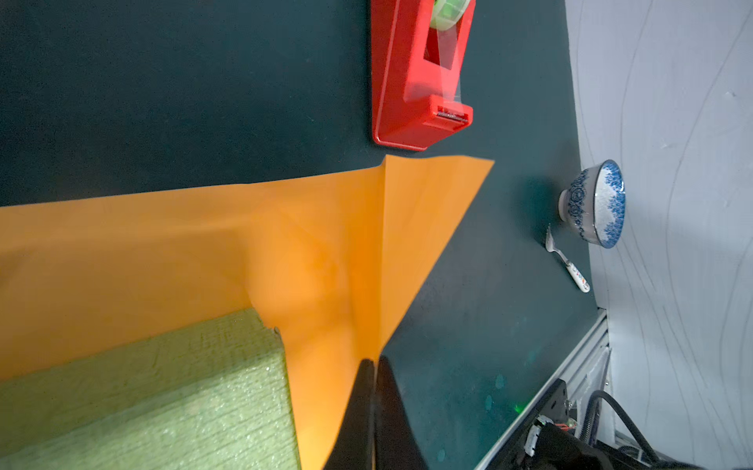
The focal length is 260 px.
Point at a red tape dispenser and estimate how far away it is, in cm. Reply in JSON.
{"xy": [419, 30], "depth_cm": 18.1}
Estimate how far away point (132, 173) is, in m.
0.146
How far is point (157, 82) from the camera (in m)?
0.151
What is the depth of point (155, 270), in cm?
15.1
